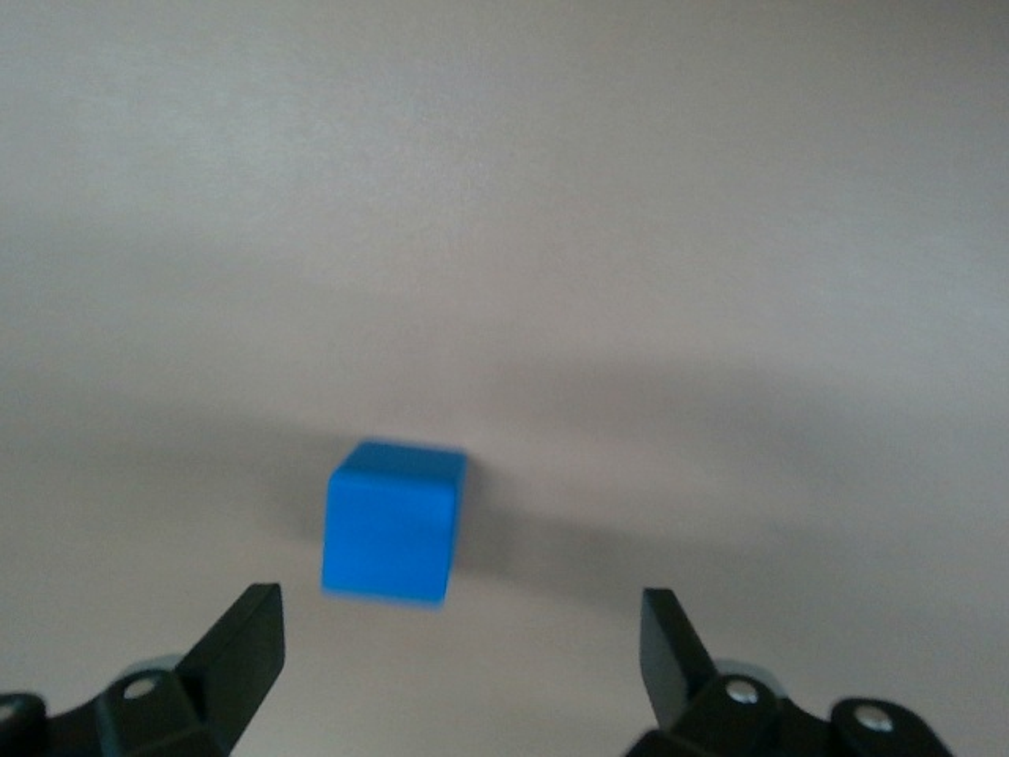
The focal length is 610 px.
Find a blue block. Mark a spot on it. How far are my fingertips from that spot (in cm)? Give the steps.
Where the fingertips would meet: pixel (468, 603), depth: about 16.4 cm
Blue block: pixel (394, 497), depth: about 23.1 cm
Forward = object depth - fingertip depth = 23.1 - 16.4 = 6.7 cm
Right of the fingertips: about -3.2 cm
Down from the fingertips: about -1.6 cm
Distance = sqrt(forward^2 + right^2 + down^2) = sqrt(6.7^2 + (-3.2)^2 + (-1.6)^2) = 7.6 cm
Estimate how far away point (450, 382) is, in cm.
27.1
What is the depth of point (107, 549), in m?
0.288
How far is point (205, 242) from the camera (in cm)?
26.0
